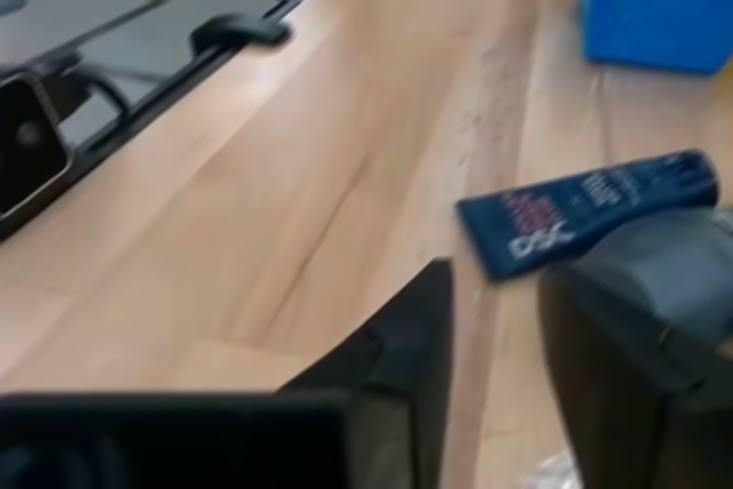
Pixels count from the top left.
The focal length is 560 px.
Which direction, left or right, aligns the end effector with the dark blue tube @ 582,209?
right

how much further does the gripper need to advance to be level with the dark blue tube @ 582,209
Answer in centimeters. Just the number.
10.6

